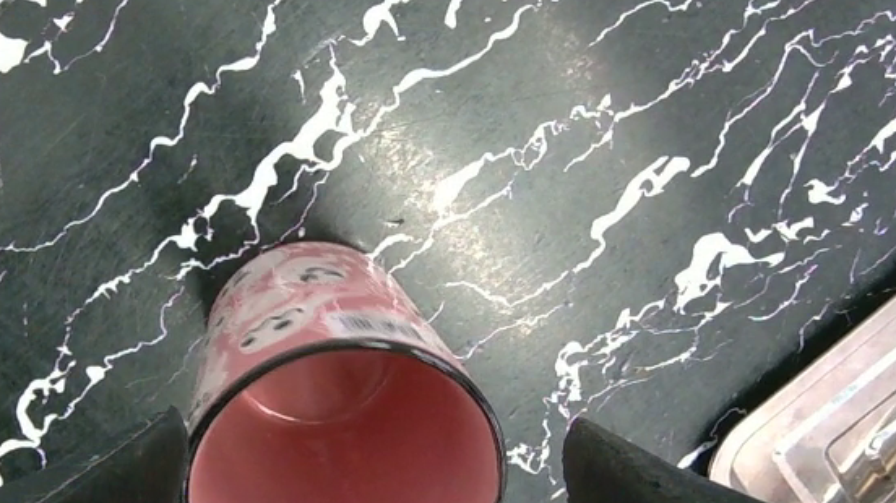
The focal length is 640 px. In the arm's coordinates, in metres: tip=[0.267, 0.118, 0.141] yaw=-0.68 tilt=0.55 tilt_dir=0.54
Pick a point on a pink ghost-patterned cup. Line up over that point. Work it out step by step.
Pink ghost-patterned cup: at (346, 476)
Going straight down, the gripper lands at: (315, 284)
Offset right in the image ≈ 0.003 m
Offset up in the image ≈ -0.058 m
Image right, in the arm's axes = (cos(yaw), sin(yaw)) = (cos(-0.68), sin(-0.68)) = (0.778, -0.629)
Image up, in the arm's axes = (-sin(yaw), cos(yaw)) = (0.629, 0.778)
Move = offset right × image right + offset up × image up = 0.003 × (0.778, -0.629) + (-0.058) × (0.629, 0.778) = (-0.034, -0.047) m
Goal = tip + move = (0.267, 0.118) + (-0.034, -0.047) = (0.233, 0.071) m
Length of the move = √((-0.034)² + (-0.047)²) = 0.058 m
Lined up already (within 0.02 m)? 0.058 ≥ 0.02, so no
